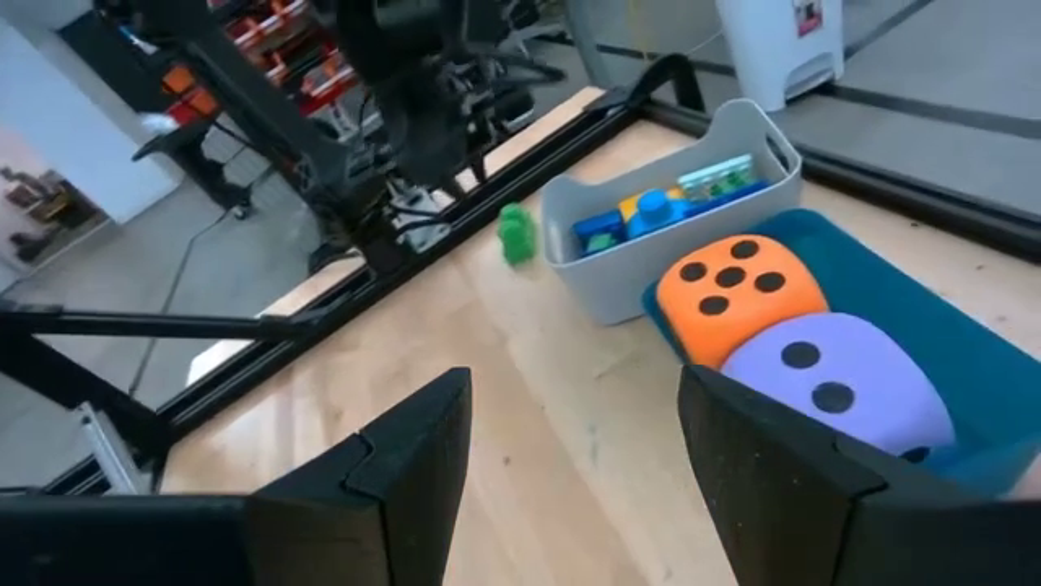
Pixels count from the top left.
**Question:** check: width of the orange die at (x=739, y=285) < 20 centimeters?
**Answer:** Yes.

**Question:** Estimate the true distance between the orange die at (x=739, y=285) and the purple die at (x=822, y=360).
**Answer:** 6.6 centimeters.

